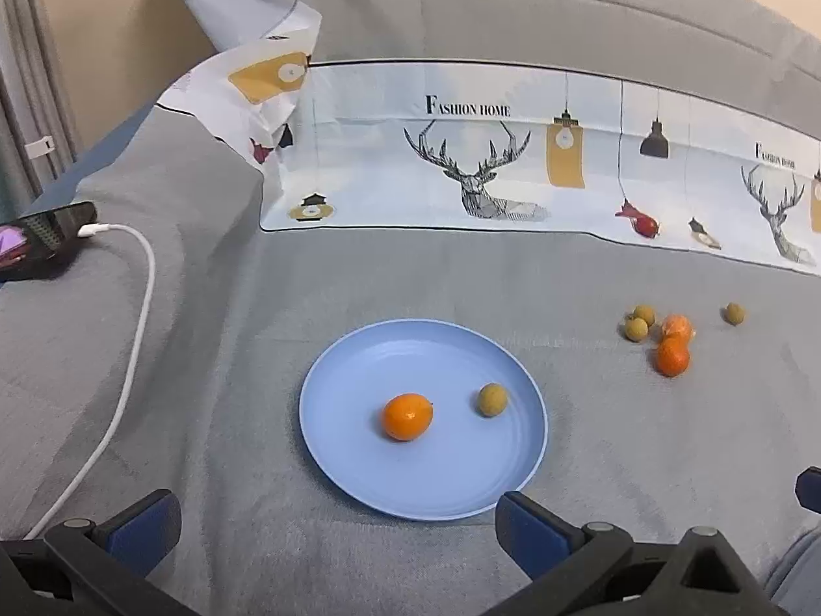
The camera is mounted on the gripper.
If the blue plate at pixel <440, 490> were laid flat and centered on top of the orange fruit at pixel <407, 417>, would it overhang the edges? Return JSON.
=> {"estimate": "yes"}
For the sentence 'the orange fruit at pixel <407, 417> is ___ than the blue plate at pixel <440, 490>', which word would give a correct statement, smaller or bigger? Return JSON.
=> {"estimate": "smaller"}
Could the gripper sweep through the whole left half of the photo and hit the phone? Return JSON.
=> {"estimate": "yes"}
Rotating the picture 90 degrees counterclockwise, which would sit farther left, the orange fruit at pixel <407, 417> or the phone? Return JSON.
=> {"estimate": "the phone"}
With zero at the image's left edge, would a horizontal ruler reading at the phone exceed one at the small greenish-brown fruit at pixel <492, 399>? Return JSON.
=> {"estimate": "no"}
